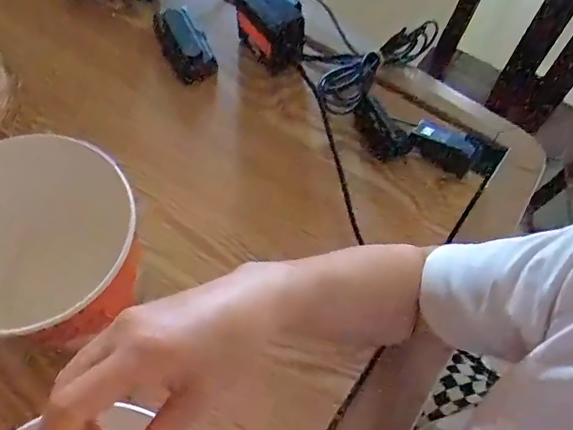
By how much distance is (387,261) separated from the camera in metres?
0.42

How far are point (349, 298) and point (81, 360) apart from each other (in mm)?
200

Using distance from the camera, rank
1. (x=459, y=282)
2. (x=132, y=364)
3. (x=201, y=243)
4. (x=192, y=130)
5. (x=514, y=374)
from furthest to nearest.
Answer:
1. (x=192, y=130)
2. (x=201, y=243)
3. (x=459, y=282)
4. (x=514, y=374)
5. (x=132, y=364)

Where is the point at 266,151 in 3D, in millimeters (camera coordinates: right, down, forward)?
(-23, -71, 587)

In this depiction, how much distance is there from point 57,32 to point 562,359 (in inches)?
27.03

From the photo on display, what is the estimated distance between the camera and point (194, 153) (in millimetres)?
585

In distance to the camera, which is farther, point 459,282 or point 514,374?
point 459,282

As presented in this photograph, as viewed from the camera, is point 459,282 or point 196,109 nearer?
point 459,282

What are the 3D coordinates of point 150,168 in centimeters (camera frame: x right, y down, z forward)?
(-15.2, -5.2, 58.5)

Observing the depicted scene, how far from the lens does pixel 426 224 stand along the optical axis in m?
0.57

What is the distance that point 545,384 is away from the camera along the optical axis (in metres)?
0.30

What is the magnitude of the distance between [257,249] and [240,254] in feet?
0.06

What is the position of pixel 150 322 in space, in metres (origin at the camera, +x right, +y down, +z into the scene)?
(-0.068, 0.054, 0.262)

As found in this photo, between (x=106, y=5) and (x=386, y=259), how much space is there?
503 mm

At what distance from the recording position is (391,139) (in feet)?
1.89

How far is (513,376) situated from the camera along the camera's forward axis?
0.34 meters

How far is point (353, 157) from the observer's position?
584 millimetres

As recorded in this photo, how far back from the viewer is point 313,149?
0.59 meters

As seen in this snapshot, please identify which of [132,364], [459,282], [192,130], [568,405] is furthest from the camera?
[192,130]

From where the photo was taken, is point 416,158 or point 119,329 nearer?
point 119,329

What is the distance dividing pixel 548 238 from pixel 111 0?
1.931ft

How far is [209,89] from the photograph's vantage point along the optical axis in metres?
0.62

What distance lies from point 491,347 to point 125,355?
0.24 m
